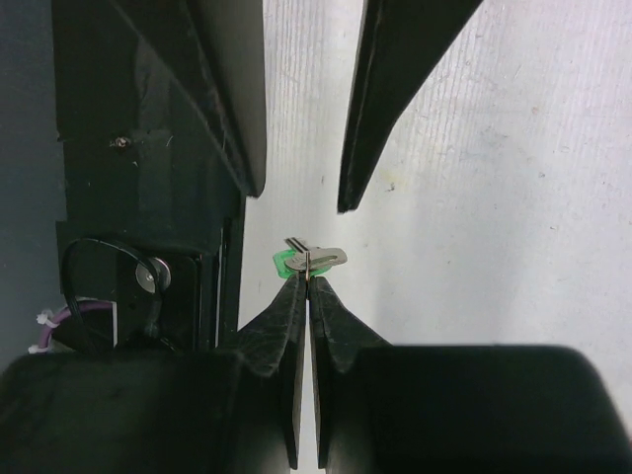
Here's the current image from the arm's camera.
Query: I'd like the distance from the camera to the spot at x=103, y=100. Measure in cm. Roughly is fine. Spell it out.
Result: twenty-nine centimetres
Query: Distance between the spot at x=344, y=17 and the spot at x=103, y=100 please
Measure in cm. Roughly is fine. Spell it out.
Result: nineteen centimetres
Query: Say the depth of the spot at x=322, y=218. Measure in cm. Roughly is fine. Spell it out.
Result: twenty-nine centimetres
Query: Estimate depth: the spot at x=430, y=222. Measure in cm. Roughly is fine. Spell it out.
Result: twenty-eight centimetres
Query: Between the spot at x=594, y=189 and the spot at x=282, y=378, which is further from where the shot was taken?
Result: the spot at x=594, y=189
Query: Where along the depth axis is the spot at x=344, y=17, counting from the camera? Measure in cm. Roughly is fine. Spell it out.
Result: twenty-six centimetres
